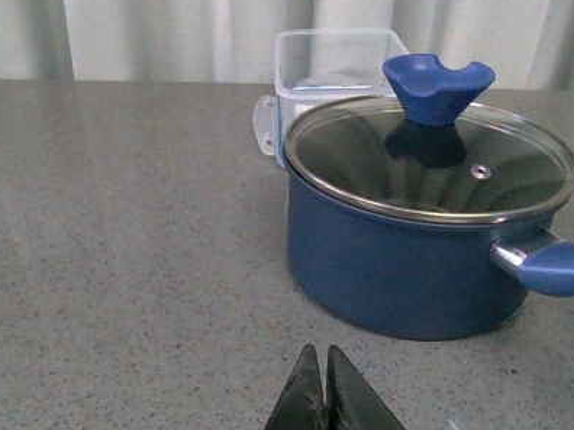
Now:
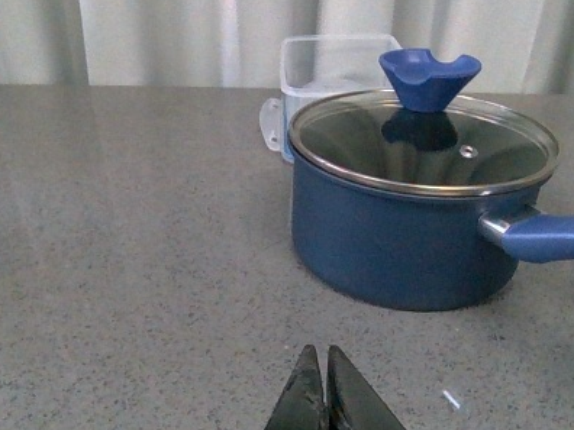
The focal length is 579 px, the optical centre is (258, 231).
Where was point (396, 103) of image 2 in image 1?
[399, 110]
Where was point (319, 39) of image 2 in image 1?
[316, 33]
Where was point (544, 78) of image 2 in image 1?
[550, 71]
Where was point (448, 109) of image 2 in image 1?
[457, 120]
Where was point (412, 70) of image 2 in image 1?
[419, 79]
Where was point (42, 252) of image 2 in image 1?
[19, 272]
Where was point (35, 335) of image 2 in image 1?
[8, 370]
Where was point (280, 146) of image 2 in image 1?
[275, 151]
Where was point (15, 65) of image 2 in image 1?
out of view
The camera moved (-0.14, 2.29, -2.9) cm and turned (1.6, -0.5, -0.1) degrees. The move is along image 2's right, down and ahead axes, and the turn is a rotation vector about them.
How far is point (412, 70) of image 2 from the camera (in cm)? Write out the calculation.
In image 1: (419, 79)
Lens distortion: small
Corrected for the turn = (419, 79) rotated by (-1.6, 0.5, 0.1) degrees = (424, 96)
Disparity in y = 96 - 70 = 26 px
Pixels from centre = 96 - 231 = -135 px
Depth = (focal length · move down - pixels from centre · move ahead) / disparity = (579 · 2.29 - (-135) · (-2.9)) / 26 = (1325.91 - 391.5) / 26 = 934.41 / 26 = 35.9 cm
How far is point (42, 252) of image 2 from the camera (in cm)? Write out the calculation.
In image 1: (19, 272)
Lens distortion: small
Corrected for the turn = (19, 272) rotated by (-1.6, 0.5, 0.1) degrees = (24, 288)
Disparity in y = 288 - 252 = 36 px
Pixels from centre = 288 - 231 = 57 px
Depth = (focal length · move down - pixels from centre · move ahead) / disparity = (579 · 2.29 - 57 · (-2.9)) / 36 = (1325.91 - (-165.3)) / 36 = 1491.21 / 36 = 41.4 cm
